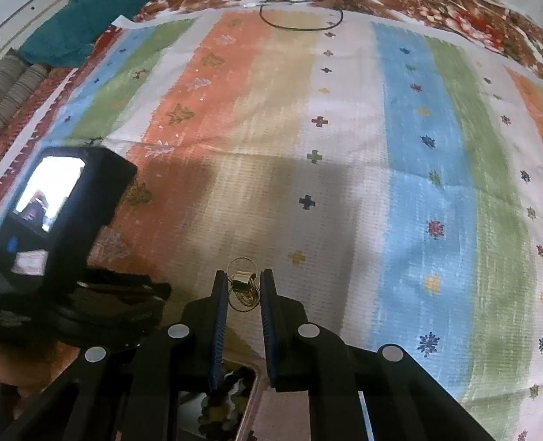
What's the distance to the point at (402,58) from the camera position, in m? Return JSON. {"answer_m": 0.365}
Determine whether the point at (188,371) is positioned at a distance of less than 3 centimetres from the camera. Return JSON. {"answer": false}
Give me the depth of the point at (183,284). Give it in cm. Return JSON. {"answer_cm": 24.4}
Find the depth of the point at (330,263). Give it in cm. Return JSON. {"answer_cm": 24.1}
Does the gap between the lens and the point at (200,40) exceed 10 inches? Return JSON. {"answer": true}
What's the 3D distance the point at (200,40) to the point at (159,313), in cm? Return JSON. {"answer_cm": 49.1}
